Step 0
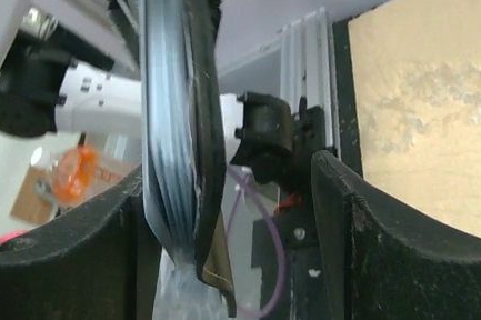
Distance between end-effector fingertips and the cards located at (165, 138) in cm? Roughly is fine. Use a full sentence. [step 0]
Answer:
The Euclidean distance from the gripper fingertips to the cards located at (165, 138) is 6 cm.
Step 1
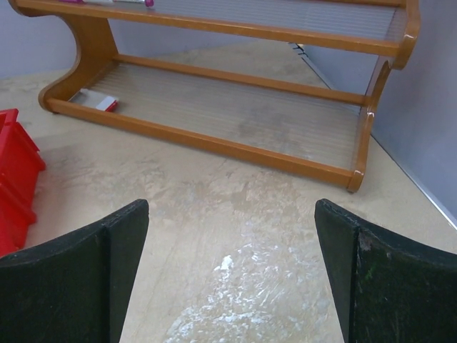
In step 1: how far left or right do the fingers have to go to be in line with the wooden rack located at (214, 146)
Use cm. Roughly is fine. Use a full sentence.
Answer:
The left-right offset of the wooden rack located at (214, 146) with respect to the end effector is 2 cm left.
